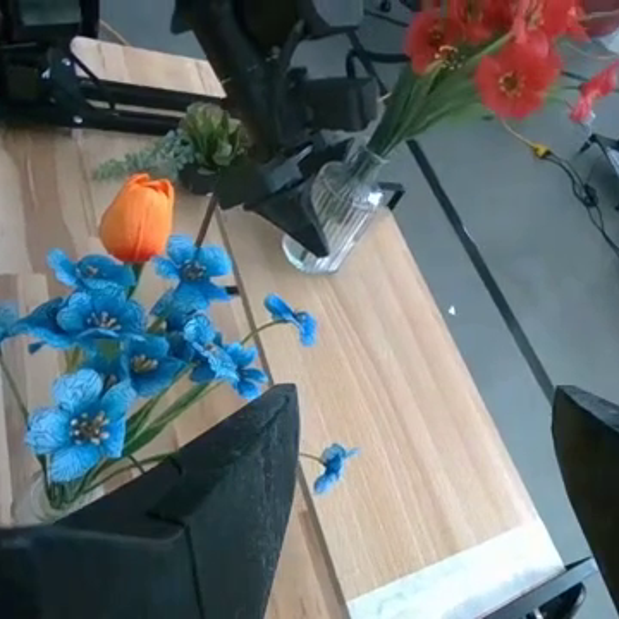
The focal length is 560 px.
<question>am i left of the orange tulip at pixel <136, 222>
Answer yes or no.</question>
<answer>no</answer>
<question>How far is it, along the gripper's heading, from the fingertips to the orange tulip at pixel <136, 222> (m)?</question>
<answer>The fingertips would draw level with the orange tulip at pixel <136, 222> after a forward move of 0.169 metres.</answer>
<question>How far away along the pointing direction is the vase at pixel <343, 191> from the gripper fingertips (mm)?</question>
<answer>The approach-axis offset between the TCP and the vase at pixel <343, 191> is 382 millimetres.</answer>
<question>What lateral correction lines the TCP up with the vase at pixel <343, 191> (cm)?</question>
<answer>Measured sideways from the fingers, the position of the vase at pixel <343, 191> is 4.6 centimetres left.</answer>
